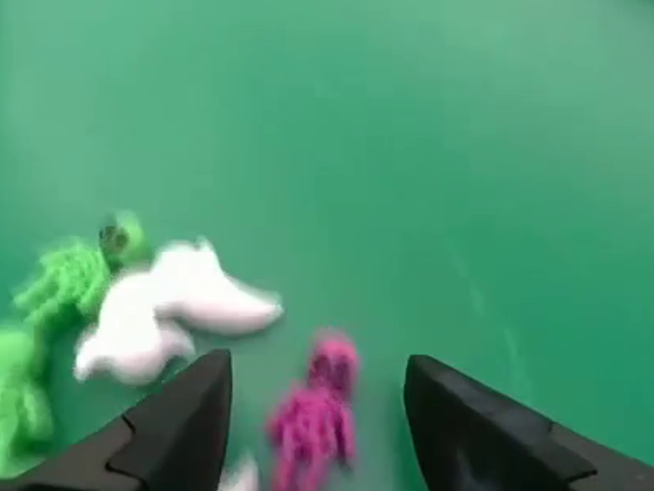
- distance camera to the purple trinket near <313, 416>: 12.0 cm.
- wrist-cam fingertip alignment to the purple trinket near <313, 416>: Left 0.0 cm, then down 1.5 cm.
